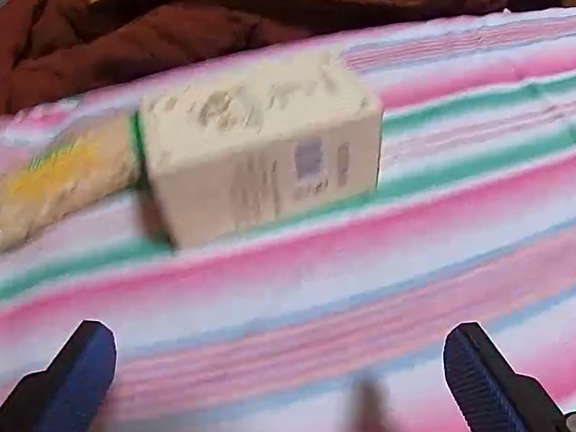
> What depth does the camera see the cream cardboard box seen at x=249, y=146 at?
17 cm.
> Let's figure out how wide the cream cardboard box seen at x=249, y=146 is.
10 cm.
